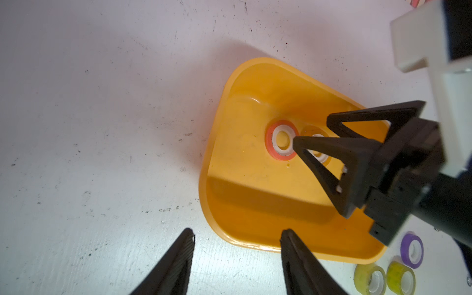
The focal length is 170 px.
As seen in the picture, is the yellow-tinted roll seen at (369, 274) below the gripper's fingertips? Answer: Yes.
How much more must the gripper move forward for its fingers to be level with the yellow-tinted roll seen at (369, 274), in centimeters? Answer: About 7.8 cm, forward only.
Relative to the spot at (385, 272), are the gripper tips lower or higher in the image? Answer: The gripper tips are higher in the image.
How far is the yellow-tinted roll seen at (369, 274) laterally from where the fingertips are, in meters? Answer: Just about 0.204 m to the right.
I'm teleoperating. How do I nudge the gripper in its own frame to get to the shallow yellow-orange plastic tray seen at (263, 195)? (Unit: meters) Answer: It's 0.036 m to the right, 0.066 m down and 0.105 m forward.
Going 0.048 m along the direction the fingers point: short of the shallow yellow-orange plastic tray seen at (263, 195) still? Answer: Yes.
